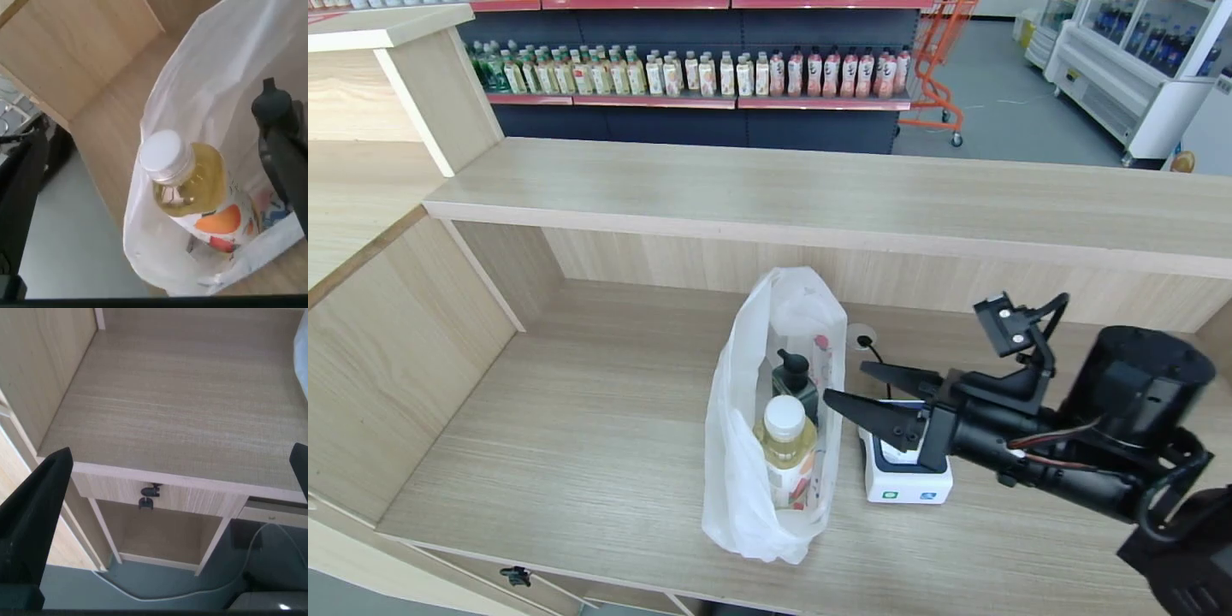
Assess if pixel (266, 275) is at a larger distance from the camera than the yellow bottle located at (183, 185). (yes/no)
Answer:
yes
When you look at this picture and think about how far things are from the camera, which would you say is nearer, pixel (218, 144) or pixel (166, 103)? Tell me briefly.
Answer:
Pixel (166, 103) is closest.
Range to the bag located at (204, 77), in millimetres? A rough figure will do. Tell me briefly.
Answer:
Depth: 257 mm.
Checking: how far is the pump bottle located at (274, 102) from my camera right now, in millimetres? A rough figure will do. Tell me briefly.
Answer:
It's about 241 mm away.
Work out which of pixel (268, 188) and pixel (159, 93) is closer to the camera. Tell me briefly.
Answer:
Pixel (159, 93), it seems.
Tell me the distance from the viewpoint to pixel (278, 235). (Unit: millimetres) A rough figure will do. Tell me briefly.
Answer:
Depth: 266 mm.
